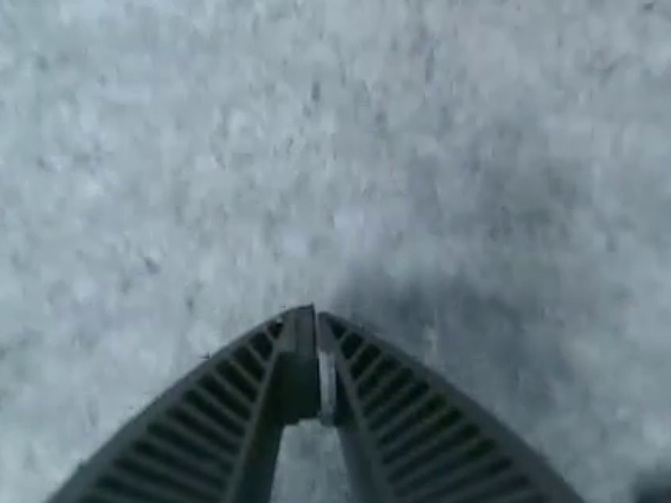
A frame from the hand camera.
Checking the point at [256, 497] against the point at [176, 292], the farther from the camera turns out to be the point at [176, 292].
The point at [346, 34] and the point at [654, 483] are 4.3 inches apart.
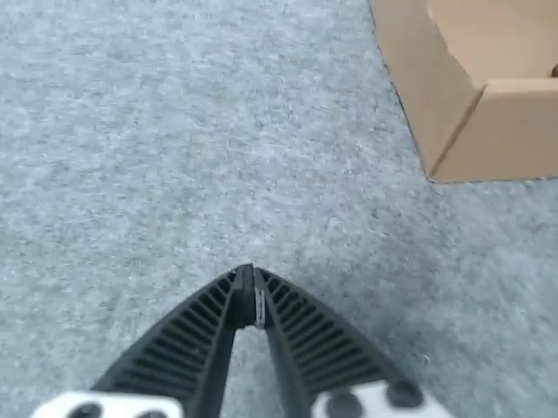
Checking the point at [312, 19] against the point at [244, 254], the farther from the camera turns out to be the point at [312, 19].
The point at [389, 237] and the point at [534, 347] are 2.7 inches apart.
